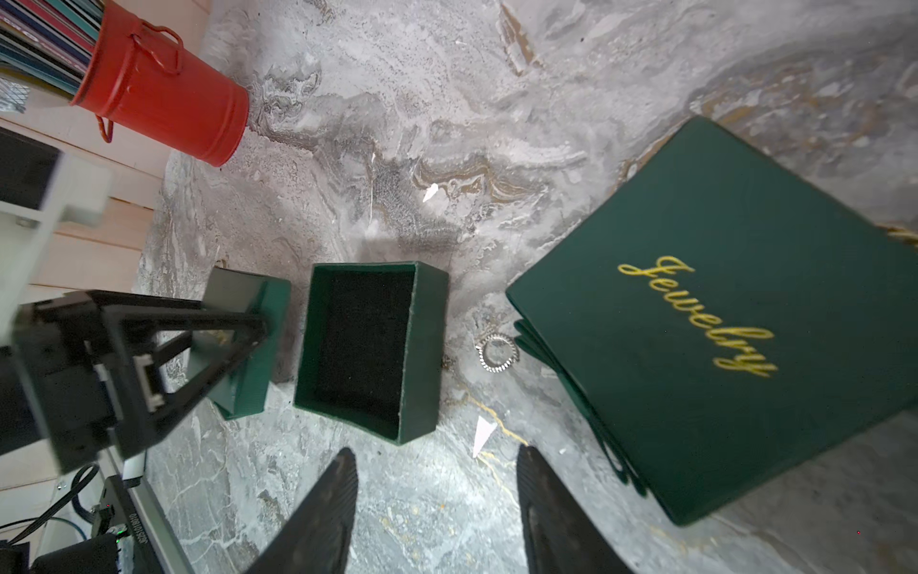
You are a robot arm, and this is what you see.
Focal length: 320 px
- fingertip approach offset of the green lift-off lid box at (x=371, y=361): 87 mm.
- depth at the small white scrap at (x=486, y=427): 160 mm.
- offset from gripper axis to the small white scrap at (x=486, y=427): 22 mm right, 44 mm down.
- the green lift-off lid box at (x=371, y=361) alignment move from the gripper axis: 42 mm left, 35 mm down.
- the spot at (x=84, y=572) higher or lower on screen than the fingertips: Lower.
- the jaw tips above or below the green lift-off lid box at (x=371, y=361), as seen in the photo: Below.
